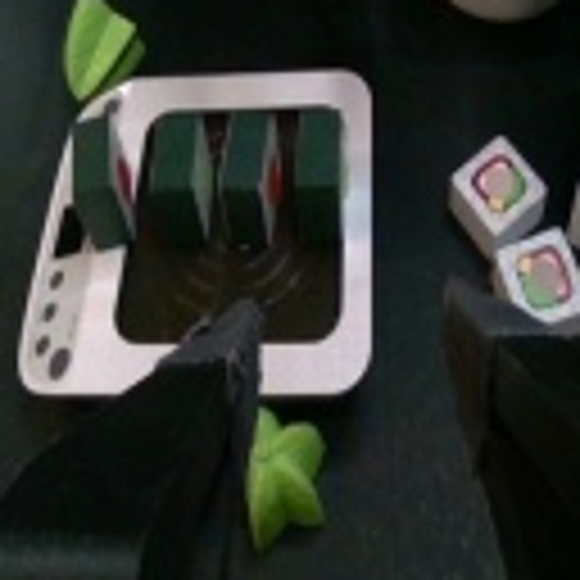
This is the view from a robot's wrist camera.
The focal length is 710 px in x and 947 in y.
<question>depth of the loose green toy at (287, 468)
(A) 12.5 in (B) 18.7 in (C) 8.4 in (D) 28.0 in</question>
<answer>(A)</answer>
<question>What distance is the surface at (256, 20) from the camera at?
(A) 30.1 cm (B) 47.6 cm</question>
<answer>(B)</answer>
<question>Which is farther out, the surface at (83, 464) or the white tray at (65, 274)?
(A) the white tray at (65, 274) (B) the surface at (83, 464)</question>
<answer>(A)</answer>
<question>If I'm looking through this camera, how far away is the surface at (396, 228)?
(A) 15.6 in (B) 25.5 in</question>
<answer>(A)</answer>
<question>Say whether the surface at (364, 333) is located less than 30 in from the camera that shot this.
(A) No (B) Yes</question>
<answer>(B)</answer>
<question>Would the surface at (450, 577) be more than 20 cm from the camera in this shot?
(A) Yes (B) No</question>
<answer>(A)</answer>
